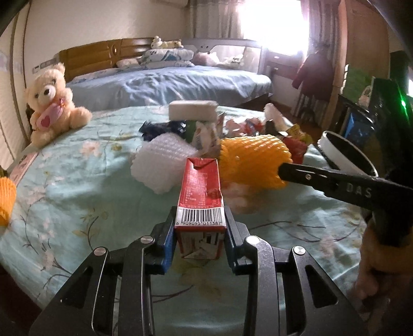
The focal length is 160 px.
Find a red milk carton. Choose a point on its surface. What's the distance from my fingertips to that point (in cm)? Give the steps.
Where the fingertips would meet: at (198, 211), depth: about 13.1 cm
Red milk carton: at (201, 191), depth: about 12.2 cm
Ahead = object depth - fingertip depth = 12.2 - 13.1 = -0.9 cm
Right of the fingertips: about 0.2 cm
Down from the fingertips: about -1.8 cm
Straight-line distance = sqrt(ahead^2 + right^2 + down^2) = sqrt((-0.9)^2 + 0.2^2 + (-1.8)^2) = 2.0 cm
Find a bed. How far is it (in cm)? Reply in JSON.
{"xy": [168, 83], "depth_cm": 57.7}
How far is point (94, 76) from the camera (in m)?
1.437
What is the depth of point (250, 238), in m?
0.077
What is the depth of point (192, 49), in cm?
195.5
